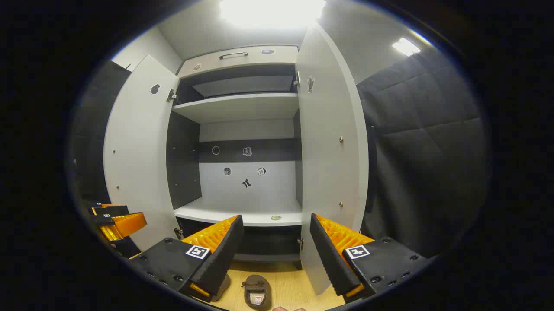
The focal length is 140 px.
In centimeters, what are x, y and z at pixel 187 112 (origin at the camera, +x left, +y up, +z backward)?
(36.5, 21.5, -44.2)

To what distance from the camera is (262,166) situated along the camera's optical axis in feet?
2.138

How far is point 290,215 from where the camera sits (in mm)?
420

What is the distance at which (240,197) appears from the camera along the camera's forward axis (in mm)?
644

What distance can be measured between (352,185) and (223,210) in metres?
0.473

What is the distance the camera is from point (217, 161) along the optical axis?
64.1 centimetres

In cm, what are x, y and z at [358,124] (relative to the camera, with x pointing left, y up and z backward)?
(-8.7, 4.2, -12.6)

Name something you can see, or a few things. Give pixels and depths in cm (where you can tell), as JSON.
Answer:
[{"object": "open shoe cabinet", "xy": [242, 108], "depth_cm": 49.4}, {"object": "floor", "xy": [298, 289]}]

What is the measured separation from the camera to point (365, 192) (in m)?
0.125

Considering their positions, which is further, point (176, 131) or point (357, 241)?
point (176, 131)

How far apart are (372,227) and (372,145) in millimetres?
685

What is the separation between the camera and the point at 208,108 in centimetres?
45.3

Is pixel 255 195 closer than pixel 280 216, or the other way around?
pixel 280 216

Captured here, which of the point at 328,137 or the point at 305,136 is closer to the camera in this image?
the point at 328,137

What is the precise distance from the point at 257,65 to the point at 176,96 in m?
0.345

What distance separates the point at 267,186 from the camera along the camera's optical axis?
2.135ft

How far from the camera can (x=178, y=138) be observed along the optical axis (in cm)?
45.5

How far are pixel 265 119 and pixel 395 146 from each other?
0.793 m
